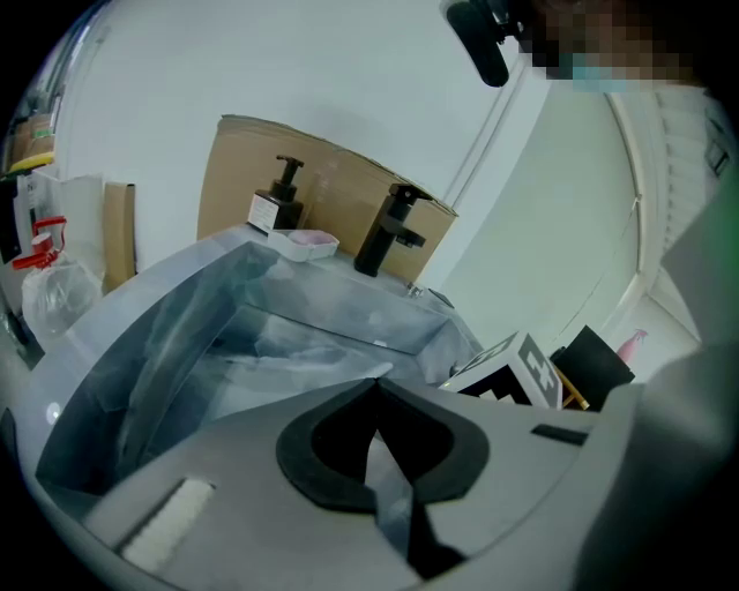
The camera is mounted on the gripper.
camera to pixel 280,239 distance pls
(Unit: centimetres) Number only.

24.0

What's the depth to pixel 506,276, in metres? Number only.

0.693

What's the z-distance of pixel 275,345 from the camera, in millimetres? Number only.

258

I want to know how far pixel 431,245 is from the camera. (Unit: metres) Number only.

0.409

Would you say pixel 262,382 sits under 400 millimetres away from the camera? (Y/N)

Y

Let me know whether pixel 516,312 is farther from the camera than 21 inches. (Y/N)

Y

